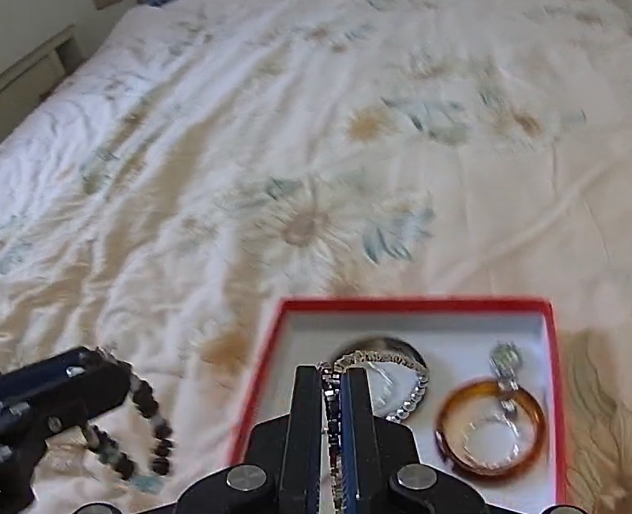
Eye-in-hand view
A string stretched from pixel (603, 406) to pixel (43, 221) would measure 72.6 cm.
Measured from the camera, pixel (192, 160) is 65.5 cm away.
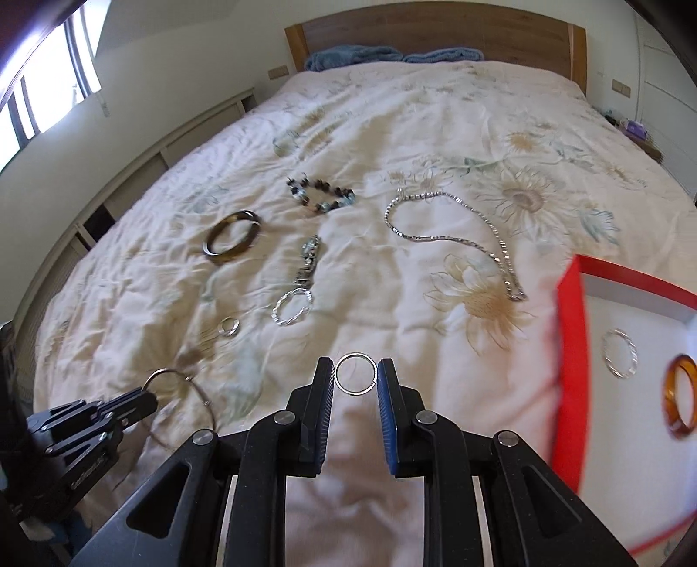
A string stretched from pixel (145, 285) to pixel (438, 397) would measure 34.7 cm.
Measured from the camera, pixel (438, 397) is 15.6 cm away.
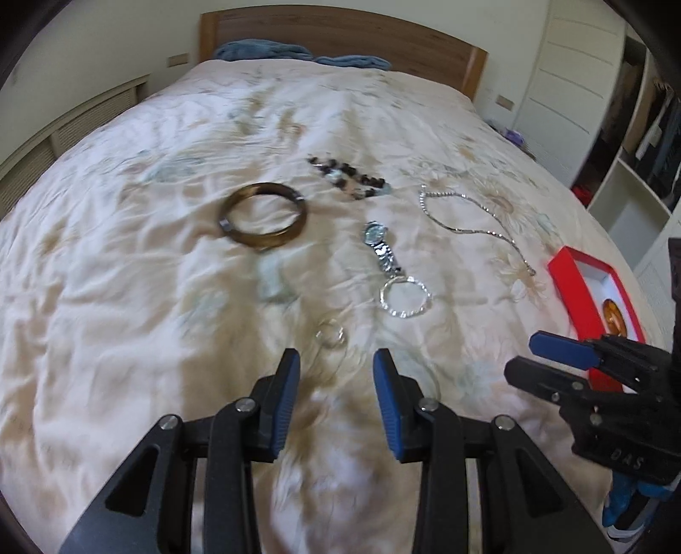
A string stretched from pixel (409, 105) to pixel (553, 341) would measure 85.5 cm.
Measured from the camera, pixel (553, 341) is 13.3 cm away.
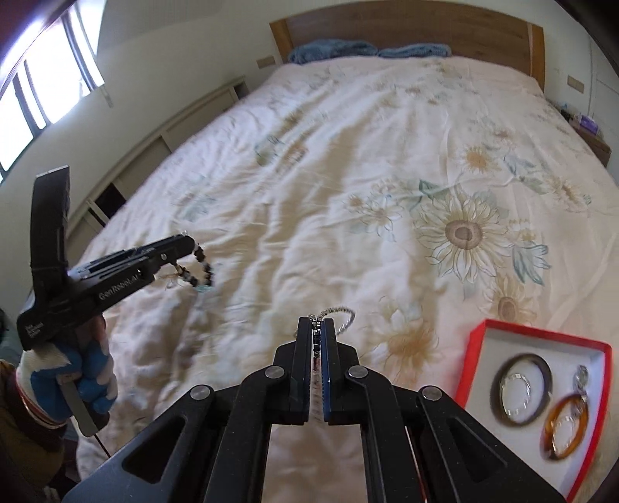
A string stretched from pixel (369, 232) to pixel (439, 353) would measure 16.7 cm.
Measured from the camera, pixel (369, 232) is 29.3 cm away.
